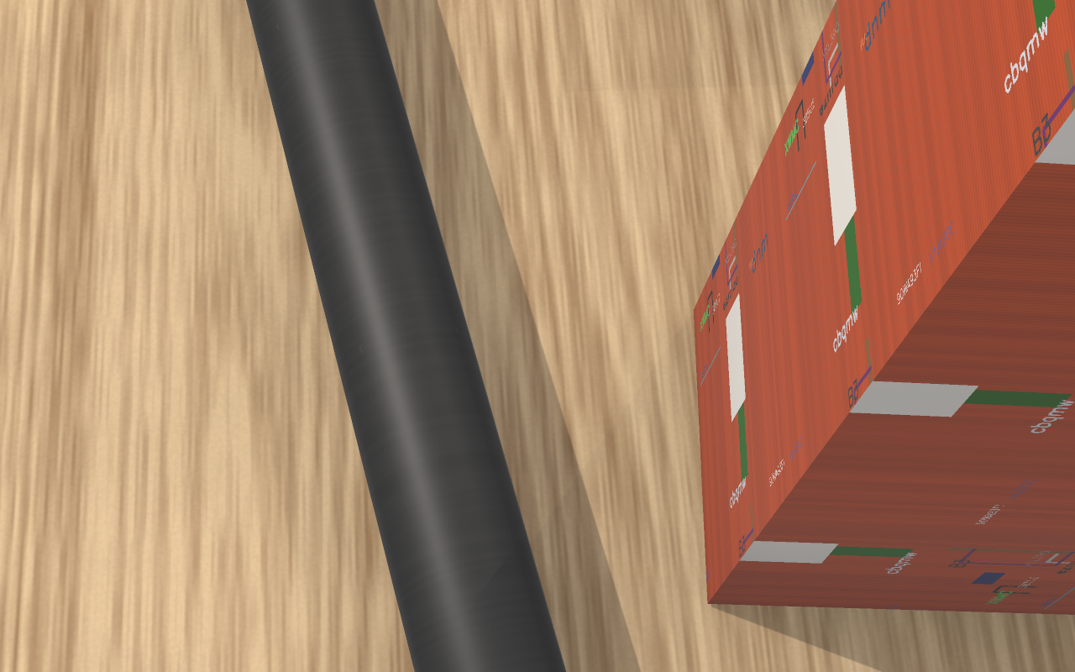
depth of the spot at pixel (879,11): 225 millimeters.
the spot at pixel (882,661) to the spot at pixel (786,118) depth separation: 41 millimeters.
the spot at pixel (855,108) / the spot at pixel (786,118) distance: 38 millimeters.
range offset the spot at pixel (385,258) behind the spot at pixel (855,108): 73 millimeters.
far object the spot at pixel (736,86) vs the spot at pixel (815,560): The spot at pixel (736,86).
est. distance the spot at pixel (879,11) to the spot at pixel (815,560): 103 millimeters.
